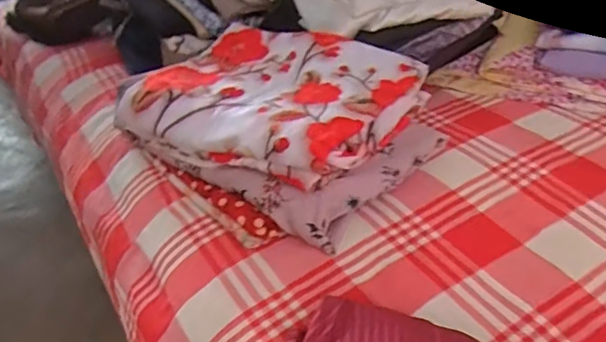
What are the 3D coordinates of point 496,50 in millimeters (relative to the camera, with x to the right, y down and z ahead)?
(268, -166, 745)

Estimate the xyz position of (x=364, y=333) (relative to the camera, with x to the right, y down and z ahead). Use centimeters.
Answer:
(4.5, 12.0, 39.8)

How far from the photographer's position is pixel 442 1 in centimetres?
67.6

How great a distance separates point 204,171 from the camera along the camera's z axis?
57.8 cm

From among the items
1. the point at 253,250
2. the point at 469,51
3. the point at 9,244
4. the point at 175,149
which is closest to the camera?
the point at 253,250

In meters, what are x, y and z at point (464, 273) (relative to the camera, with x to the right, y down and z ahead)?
(0.143, 0.091, 0.476)

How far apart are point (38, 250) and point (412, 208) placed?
3.718 feet

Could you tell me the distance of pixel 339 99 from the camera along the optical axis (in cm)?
55.7

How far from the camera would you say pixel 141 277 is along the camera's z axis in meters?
0.569

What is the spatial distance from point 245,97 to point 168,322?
0.252m

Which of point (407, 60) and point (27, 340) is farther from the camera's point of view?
point (27, 340)

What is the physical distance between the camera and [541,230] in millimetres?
510

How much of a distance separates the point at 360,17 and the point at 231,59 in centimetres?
17.6

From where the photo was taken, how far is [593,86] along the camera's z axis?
26.58 inches

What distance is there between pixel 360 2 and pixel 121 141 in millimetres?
360

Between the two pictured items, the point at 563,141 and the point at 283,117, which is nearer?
the point at 283,117

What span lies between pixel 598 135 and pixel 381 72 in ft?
0.872

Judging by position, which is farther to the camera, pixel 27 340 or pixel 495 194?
pixel 27 340

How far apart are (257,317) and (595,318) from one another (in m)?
0.277

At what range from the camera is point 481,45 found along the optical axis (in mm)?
762

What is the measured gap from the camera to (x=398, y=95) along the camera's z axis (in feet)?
1.909

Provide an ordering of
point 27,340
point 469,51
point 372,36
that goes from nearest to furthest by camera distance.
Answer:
point 372,36, point 469,51, point 27,340

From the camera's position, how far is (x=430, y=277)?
47.6cm
